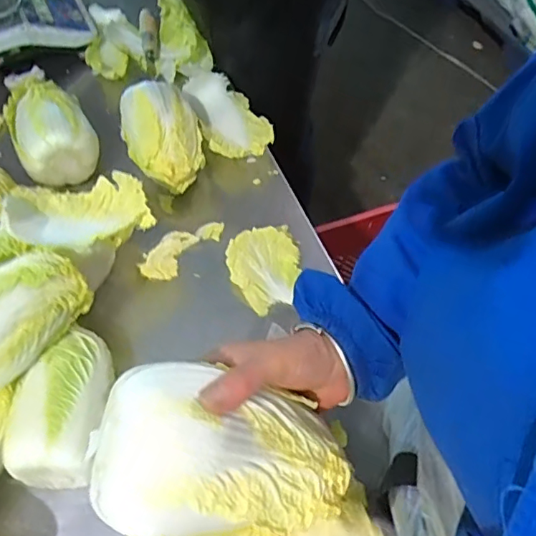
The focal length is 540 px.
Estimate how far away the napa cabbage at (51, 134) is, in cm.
72.3
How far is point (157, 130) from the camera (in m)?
0.665
